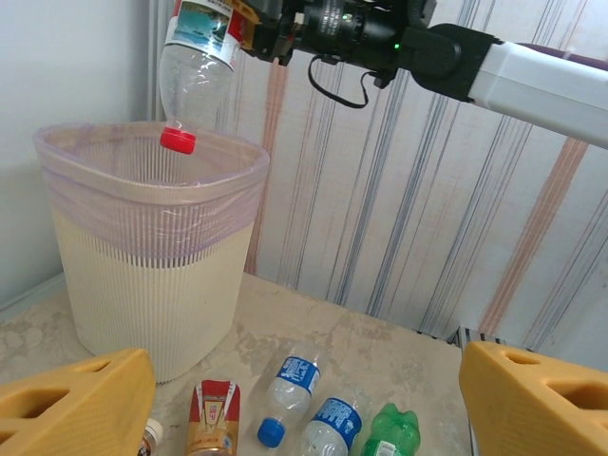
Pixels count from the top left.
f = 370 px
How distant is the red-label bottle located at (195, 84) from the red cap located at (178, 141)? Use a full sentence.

The estimated distance from the red-label bottle located at (195, 84) to the red cap located at (178, 141) is 54 millimetres.

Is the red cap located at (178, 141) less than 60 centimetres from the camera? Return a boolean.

true

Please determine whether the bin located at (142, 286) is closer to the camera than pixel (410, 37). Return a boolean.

false

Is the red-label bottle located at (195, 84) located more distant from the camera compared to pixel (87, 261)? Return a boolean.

false

